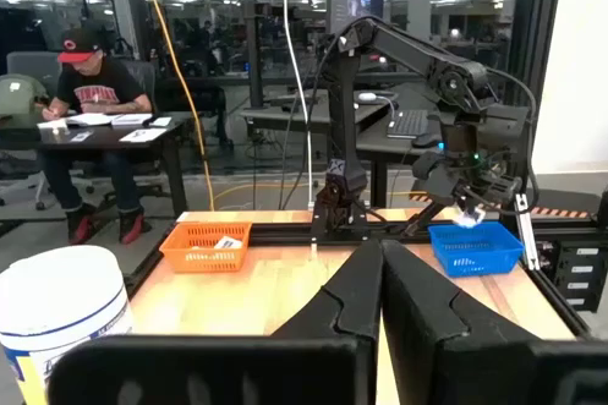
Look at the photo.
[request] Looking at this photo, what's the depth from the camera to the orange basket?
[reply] 73.0 cm
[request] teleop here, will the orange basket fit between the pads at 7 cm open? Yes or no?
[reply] No
